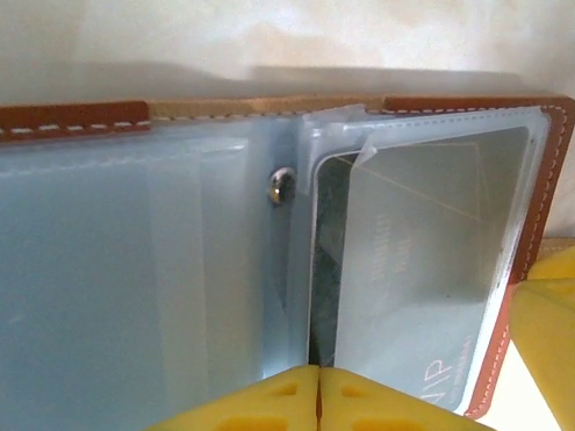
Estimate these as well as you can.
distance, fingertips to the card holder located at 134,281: 4.4 cm
